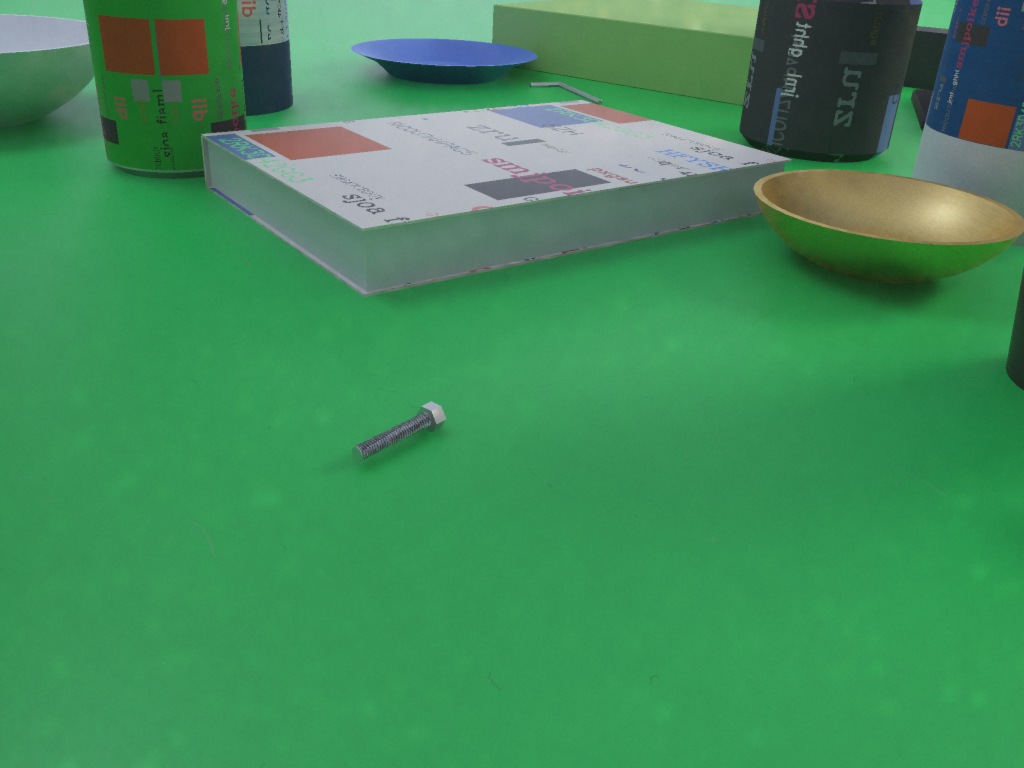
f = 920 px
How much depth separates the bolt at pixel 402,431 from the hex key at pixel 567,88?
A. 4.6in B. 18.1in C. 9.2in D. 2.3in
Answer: B
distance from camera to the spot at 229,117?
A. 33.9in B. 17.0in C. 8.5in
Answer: B
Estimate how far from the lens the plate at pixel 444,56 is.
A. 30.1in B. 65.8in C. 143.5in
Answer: A
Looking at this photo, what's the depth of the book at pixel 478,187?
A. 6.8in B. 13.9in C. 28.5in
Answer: B
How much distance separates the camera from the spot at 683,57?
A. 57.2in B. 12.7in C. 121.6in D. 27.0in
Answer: D
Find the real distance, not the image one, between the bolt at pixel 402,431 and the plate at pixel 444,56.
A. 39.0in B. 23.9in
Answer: B
